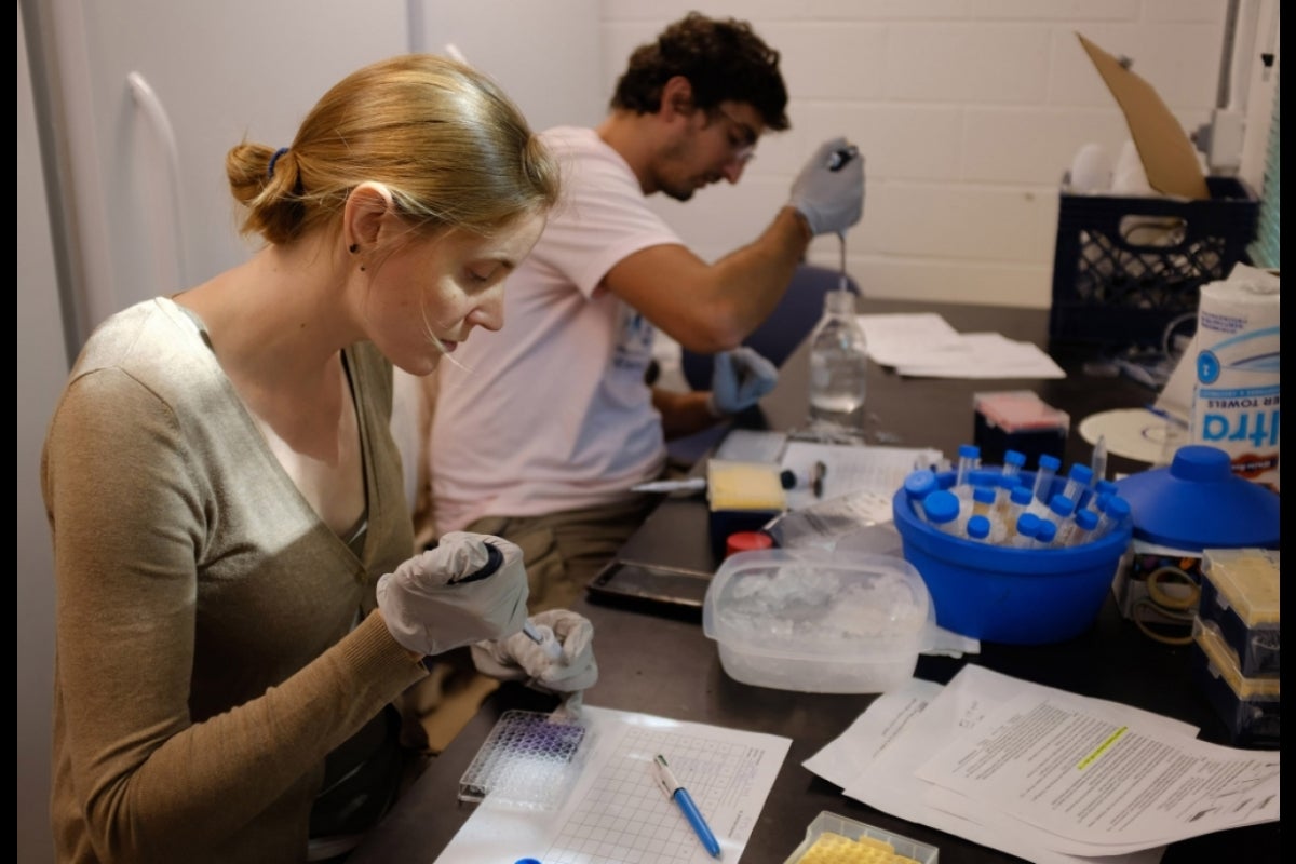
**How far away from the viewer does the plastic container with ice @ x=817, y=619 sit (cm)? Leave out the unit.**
153.6

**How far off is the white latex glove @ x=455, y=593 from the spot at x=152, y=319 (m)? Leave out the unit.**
0.355

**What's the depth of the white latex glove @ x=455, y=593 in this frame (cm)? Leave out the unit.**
137.8

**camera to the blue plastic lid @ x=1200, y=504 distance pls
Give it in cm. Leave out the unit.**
156.8

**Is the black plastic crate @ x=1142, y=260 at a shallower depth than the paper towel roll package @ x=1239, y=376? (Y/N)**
N

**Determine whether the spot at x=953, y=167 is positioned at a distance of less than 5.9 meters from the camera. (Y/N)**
Y

